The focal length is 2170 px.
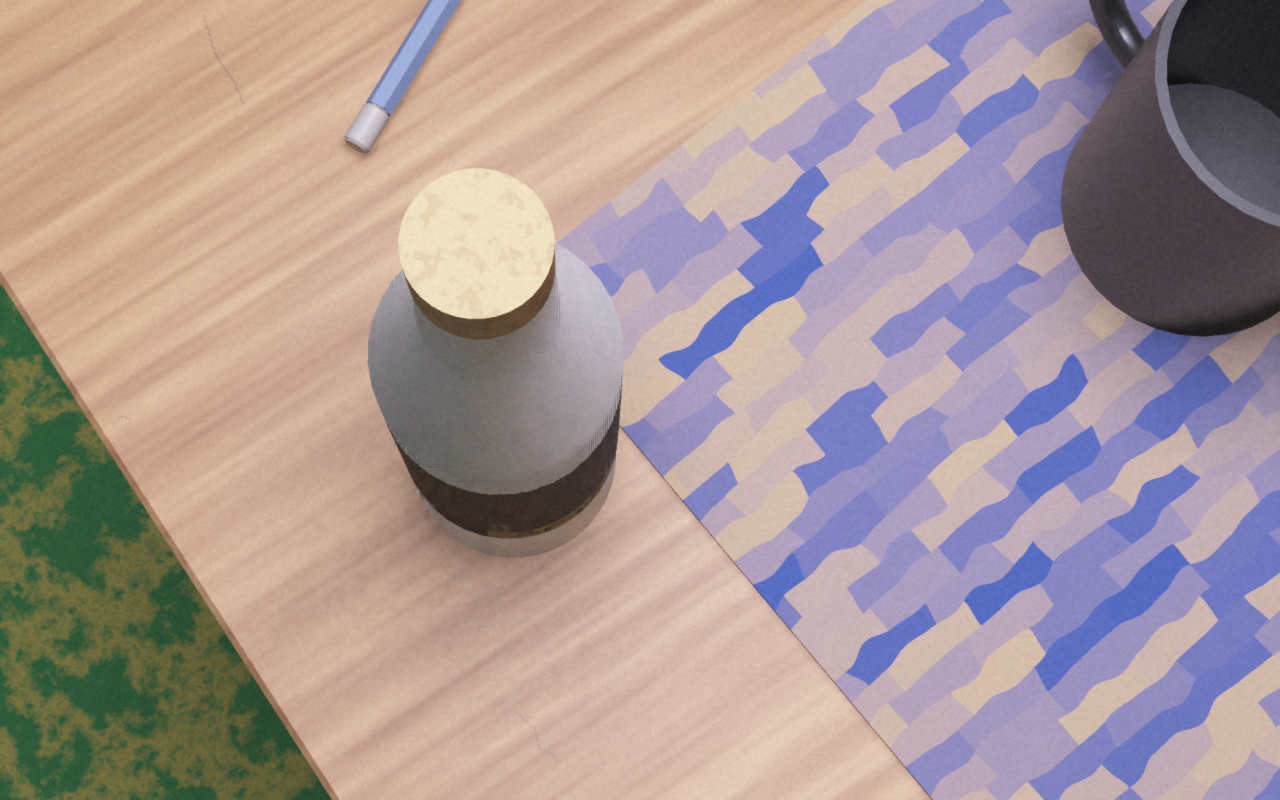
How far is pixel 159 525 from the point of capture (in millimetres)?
638

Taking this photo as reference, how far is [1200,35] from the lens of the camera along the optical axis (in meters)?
0.624

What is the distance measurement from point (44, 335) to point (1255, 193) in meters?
0.367

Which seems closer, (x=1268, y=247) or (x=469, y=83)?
(x=1268, y=247)

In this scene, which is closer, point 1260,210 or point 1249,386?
point 1260,210

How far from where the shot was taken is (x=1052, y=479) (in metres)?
0.644

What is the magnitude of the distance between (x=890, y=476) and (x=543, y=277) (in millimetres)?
249

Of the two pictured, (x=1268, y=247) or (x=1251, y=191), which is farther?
(x=1251, y=191)

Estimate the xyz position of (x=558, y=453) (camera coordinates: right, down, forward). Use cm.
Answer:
(-1.9, 1.2, 50.1)

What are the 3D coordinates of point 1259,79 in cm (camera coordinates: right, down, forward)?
(18.6, -9.6, 65.2)

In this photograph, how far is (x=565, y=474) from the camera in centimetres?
52.6

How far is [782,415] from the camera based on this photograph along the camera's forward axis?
0.646 meters

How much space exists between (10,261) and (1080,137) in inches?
12.74

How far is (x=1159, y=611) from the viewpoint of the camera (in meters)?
0.637

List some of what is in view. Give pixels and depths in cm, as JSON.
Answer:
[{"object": "bottle", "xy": [498, 367], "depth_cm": 45.5}]

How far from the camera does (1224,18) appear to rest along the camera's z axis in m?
0.613

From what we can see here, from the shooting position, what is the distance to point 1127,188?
1.944 feet

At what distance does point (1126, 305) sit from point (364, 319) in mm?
228
